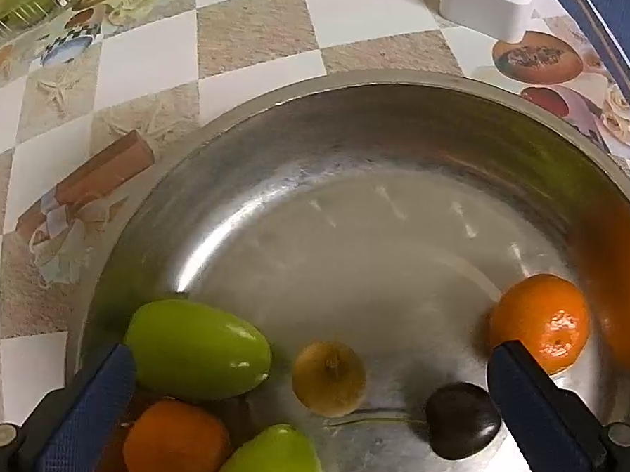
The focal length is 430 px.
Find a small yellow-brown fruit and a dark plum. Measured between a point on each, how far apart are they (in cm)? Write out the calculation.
Small yellow-brown fruit: pixel (330, 377), depth: about 13.5 cm
Dark plum: pixel (462, 419), depth: about 12.5 cm
Offset in the image plane: about 4.6 cm
Depth offset = 13.5 - 12.5 = 1.0 cm
Straight-line distance = sqrt(offset in the image plane^2 + depth offset^2) = sqrt(4.6^2 + 1.0^2) = 4.7 cm
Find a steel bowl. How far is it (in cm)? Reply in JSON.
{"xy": [381, 133], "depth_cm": 17.3}
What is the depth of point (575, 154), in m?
0.140
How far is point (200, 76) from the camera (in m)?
0.220
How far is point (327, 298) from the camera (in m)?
0.167
